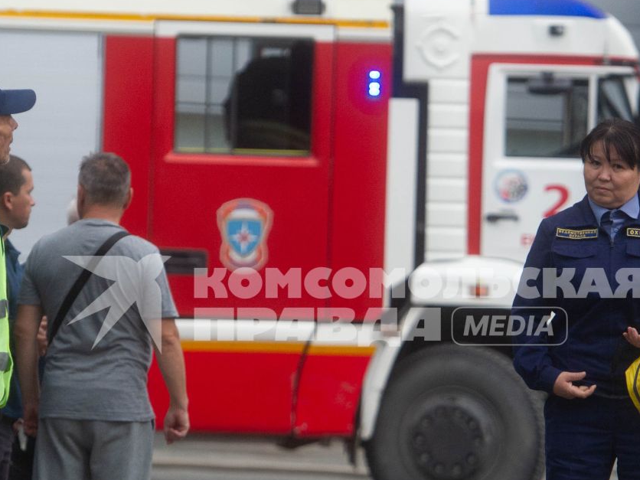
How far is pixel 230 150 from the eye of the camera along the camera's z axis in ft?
60.6

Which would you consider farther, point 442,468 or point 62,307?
point 442,468

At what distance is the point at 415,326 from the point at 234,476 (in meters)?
5.49

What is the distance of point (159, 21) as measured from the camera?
18.5 m

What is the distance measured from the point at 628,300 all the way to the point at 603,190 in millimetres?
380

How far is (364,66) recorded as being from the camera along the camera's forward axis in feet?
60.5

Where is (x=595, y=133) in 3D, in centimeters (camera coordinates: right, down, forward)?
(92, -35, 1033)

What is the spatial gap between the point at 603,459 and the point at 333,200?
8.17 metres

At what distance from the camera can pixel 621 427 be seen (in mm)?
10198

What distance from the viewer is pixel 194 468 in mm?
23183

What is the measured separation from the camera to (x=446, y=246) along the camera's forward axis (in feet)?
61.0

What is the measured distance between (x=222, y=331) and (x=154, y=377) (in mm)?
490

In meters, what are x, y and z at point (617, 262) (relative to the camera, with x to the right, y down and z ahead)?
(0.97, 0.07, 10.16)

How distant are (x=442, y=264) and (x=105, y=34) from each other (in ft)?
7.94

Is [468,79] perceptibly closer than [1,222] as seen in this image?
No

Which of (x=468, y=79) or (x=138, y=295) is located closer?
(x=138, y=295)

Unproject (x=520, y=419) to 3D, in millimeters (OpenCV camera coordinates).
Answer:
(1203, 1077, 18564)

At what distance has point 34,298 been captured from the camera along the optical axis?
11728mm

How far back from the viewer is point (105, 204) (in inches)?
469

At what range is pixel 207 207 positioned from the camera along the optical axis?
18344mm

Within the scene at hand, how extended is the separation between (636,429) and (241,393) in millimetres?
8279
